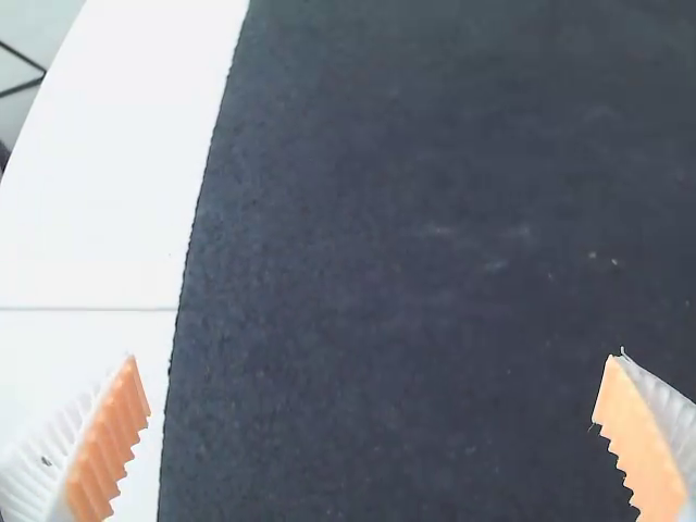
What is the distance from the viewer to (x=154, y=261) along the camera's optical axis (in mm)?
437

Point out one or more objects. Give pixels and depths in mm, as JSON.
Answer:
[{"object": "mat", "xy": [435, 216], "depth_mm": 418}, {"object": "white table", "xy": [110, 162], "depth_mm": 490}]

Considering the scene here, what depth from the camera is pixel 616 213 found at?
0.406m

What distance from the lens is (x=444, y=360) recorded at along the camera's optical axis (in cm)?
37.1

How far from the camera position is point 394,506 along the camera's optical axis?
1.094 ft

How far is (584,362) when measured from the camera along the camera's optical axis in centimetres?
36.0

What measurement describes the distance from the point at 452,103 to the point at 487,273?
0.153 meters

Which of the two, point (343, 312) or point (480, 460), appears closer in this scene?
point (480, 460)

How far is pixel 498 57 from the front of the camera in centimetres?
48.5

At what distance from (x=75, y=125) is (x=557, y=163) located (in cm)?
45.6

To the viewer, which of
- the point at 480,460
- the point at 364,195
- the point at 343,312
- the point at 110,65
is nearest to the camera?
the point at 480,460

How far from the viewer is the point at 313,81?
0.490 meters

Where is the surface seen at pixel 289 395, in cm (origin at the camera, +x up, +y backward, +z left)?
(-7.8, -37.0, 5.4)

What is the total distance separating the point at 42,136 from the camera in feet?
1.718

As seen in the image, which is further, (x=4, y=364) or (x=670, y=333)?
(x=4, y=364)

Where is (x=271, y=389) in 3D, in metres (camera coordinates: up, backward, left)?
(-0.075, -0.373, 0.066)

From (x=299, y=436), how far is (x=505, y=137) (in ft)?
0.874

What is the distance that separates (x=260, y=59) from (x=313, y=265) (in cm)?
22.5
